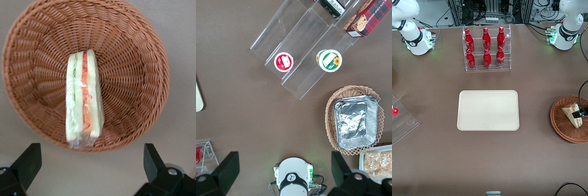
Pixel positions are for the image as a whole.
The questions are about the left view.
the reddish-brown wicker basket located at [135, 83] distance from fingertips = 199 mm
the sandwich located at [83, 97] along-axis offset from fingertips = 110 mm
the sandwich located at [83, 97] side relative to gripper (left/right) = left
